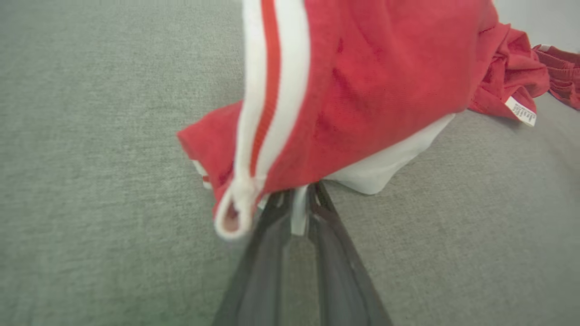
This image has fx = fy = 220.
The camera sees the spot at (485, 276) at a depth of 11.8 cm.
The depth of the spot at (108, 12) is 16.8 cm.
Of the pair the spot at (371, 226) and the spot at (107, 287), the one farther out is the spot at (371, 226).
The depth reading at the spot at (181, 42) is 16.2 cm.
